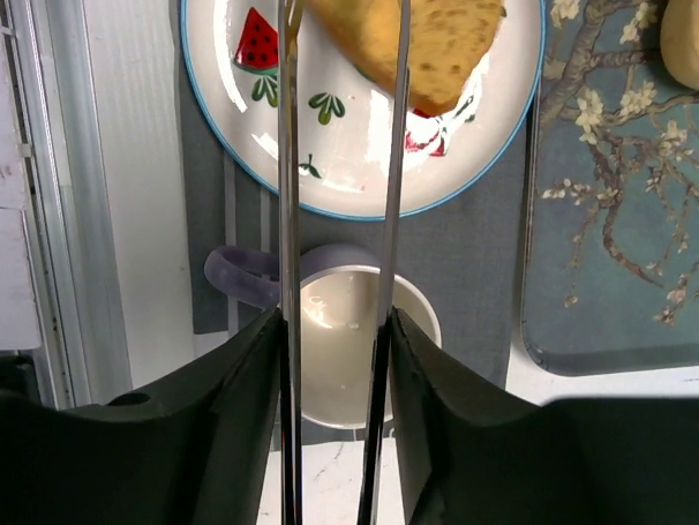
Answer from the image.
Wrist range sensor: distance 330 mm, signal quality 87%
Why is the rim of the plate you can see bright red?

The plate's rim is actually blue, not red.

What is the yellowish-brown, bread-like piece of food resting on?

A white plate

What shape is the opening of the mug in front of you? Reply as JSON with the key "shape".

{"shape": "round"}

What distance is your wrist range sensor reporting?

My wrist range sensor is reporting 330 mm.

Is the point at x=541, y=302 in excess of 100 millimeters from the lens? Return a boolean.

True

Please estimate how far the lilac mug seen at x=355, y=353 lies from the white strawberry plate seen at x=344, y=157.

Approximately 123 millimeters

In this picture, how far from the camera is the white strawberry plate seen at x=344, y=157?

Approximately 277 millimeters

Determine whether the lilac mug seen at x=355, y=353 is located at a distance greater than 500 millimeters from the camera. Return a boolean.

False

